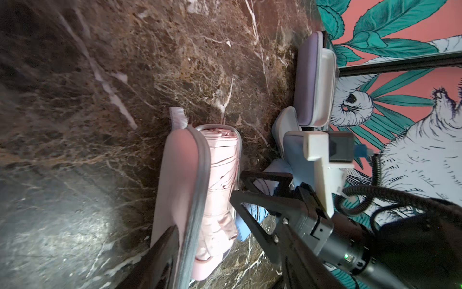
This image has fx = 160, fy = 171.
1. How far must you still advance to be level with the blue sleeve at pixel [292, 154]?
about 19.6 cm
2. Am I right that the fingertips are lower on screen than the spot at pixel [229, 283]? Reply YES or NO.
NO
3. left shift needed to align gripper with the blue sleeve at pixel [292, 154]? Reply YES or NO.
NO
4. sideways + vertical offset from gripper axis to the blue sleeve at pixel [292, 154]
right by 12.3 cm and down by 7.1 cm
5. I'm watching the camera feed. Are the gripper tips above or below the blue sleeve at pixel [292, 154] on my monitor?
below
